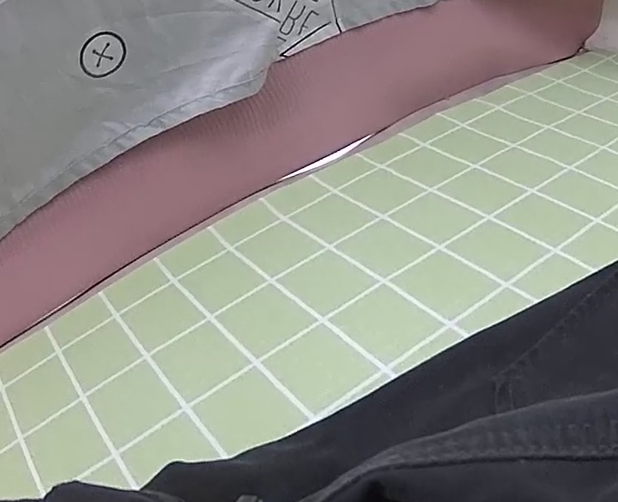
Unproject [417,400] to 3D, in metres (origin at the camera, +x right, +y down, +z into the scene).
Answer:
(0.040, 0.055, 0.233)

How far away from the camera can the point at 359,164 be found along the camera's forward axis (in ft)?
1.383

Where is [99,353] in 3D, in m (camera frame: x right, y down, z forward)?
(-0.109, 0.051, 0.320)

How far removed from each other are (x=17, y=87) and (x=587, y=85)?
40.9 cm

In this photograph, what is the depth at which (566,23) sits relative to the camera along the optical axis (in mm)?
518

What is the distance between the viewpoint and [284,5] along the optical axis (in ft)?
1.280

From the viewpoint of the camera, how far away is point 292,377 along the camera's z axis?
0.906 ft

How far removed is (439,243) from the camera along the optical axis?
33.4cm

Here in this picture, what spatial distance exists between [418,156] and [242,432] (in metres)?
0.233

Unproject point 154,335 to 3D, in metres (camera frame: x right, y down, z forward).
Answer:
(-0.080, 0.042, 0.322)

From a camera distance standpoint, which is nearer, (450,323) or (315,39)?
(450,323)

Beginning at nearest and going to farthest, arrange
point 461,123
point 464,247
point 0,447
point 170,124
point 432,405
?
point 432,405 → point 0,447 → point 464,247 → point 170,124 → point 461,123

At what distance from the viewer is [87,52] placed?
333 mm

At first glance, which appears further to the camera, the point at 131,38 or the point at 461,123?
the point at 461,123

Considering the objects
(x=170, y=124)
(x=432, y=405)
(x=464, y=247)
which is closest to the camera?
(x=432, y=405)

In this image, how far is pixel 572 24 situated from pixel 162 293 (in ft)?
1.386

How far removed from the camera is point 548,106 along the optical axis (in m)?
0.450

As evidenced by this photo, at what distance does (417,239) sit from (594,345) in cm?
12.3

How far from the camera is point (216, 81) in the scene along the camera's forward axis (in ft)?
1.245

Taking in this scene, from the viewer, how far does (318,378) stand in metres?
0.273

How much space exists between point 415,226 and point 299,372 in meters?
0.117

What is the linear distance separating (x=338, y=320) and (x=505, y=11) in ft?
1.105

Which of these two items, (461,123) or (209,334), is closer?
(209,334)
